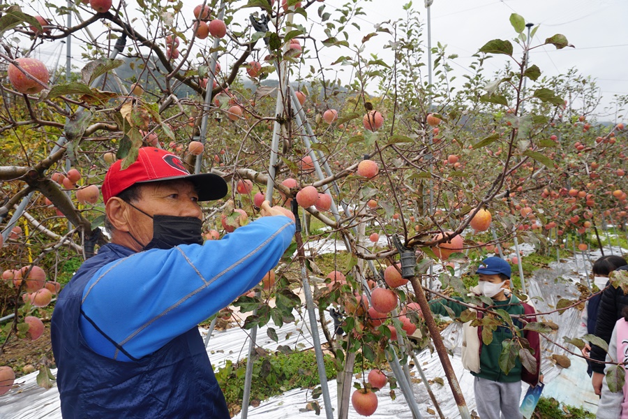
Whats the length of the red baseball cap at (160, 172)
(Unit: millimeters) The longest visible dimension of the red baseball cap at (160, 172) is 255 mm.
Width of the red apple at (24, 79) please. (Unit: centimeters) In reality, the red apple at (24, 79) is 9.2 cm wide.
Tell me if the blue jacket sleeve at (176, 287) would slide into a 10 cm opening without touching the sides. Nope.
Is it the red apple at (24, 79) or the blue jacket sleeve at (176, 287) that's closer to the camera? Comparing the red apple at (24, 79) and the blue jacket sleeve at (176, 287), the smaller distance from the camera belongs to the blue jacket sleeve.
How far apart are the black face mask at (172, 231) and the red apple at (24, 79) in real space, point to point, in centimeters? Taking depth into account, the black face mask at (172, 231) and the red apple at (24, 79) are 43.3 cm apart.
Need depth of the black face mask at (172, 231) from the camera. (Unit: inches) The black face mask at (172, 231) has a depth from the camera of 36.1 in.
